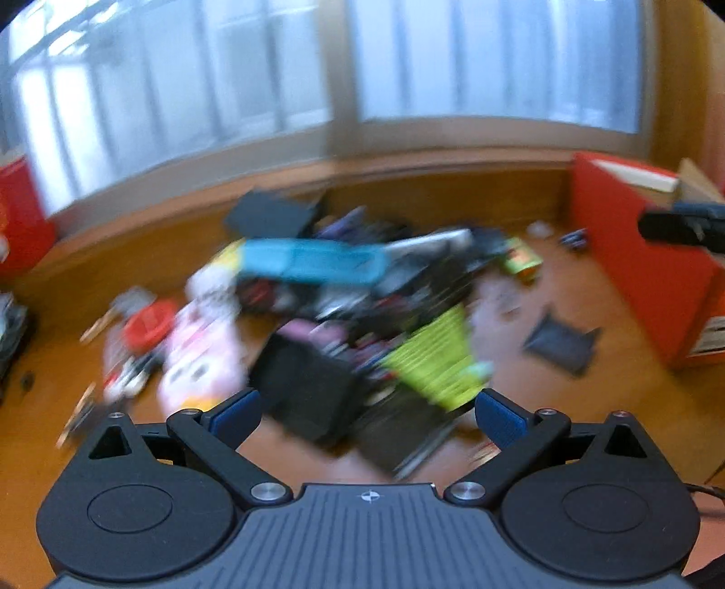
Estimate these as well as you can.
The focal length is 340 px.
| straight-line distance the lime-green packet @ 435,363 to the small green can @ 521,260 | 20.8 centimetres. |
| real distance the teal case @ 312,262 to the black box @ 307,389 | 12.2 centimetres. |
| the dark flat pouch @ 562,342 vs the lime-green packet @ 435,363 farther | The dark flat pouch. |
| measured depth of the black box @ 307,389 | 24.0 centimetres. |
| farther from camera (the open red box @ 644,253 vs the wooden desk @ 589,408) | The open red box. |
| viewer distance to the point at 104,282 | 38.0 centimetres. |
| the teal case @ 312,262 depth from viewpoint | 30.6 centimetres. |
| the point at 131,306 rearward offset from the point at 422,263 | 5.9 centimetres. |
